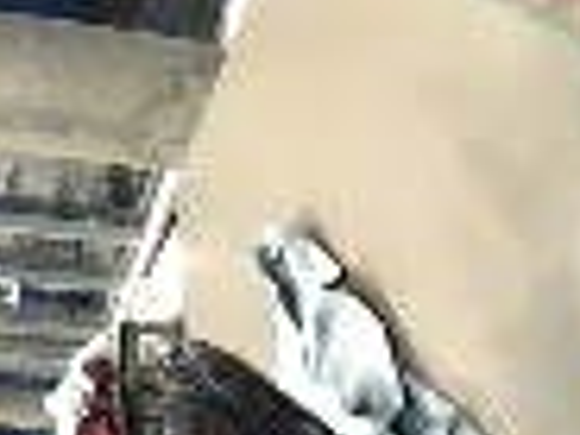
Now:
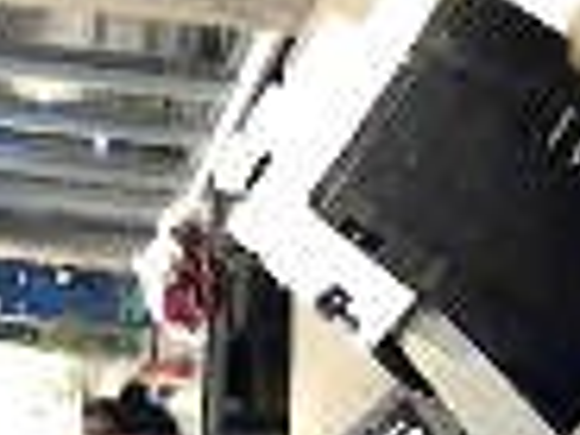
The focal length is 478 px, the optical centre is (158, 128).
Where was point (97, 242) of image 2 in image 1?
[7, 397]
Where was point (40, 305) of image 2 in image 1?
out of view
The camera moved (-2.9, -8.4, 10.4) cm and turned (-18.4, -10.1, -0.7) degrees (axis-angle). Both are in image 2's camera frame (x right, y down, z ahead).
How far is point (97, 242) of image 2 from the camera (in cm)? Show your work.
In image 1: (7, 397)
Lens distortion: too large to triangulate
Depth ≈ 655.7 cm
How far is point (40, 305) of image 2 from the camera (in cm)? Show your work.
In image 1: out of view, so can't triangulate
Depth ≈ 702.1 cm
